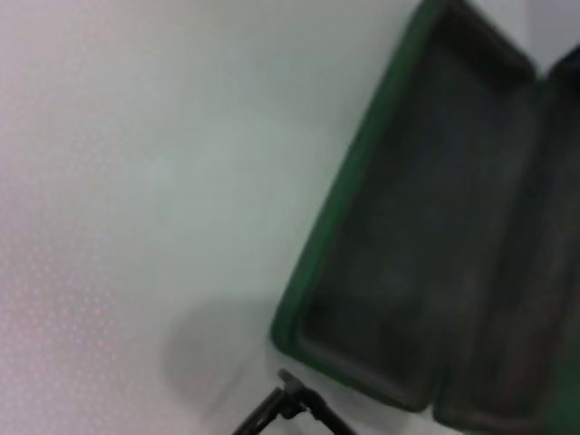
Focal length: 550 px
> Tell me the distance between the camera and the point at x=14, y=155. I need it in inches. Just the number.
6.3
> Tell me the distance between the camera and the point at x=363, y=226. I need it in inches. Just the number.
8.4
> Tell me the distance between the camera and the point at x=477, y=304. I need it in inches. Just the number.
9.3
> Tell me the distance between the camera and the point at x=350, y=266. I need it in inches. Just the number.
8.2
> Tell me the distance between the camera and the point at x=6, y=364. I need it in inches. Just the number.
6.1
> Tell me the distance between the camera and the point at x=344, y=90. I need it in inches. Just the number.
8.4
> How far does the camera sit from the point at x=224, y=124? I need it in inches. Just the number.
7.5
> How far is the point at x=14, y=155 from the point at x=363, y=226? I need it in inches. Just the number.
4.8
